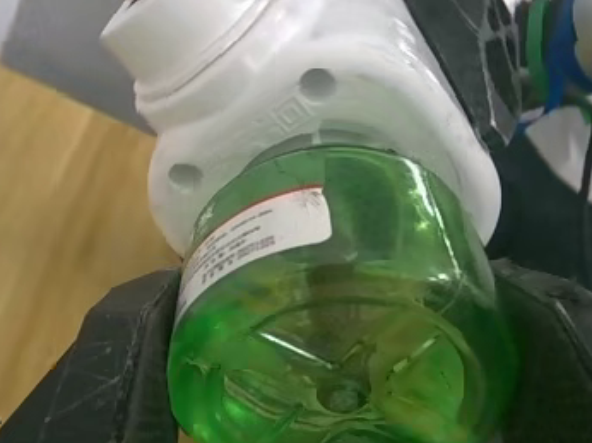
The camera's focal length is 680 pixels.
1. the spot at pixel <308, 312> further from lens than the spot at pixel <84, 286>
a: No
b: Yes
a
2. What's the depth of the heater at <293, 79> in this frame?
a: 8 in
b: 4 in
b
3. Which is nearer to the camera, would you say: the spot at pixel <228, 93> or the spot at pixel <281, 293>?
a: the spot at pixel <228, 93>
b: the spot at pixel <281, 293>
b
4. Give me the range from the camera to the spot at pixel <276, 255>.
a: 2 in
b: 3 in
b
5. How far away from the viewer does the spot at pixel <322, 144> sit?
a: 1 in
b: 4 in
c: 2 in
b
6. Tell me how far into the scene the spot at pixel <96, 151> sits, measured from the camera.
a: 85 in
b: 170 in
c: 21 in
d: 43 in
c
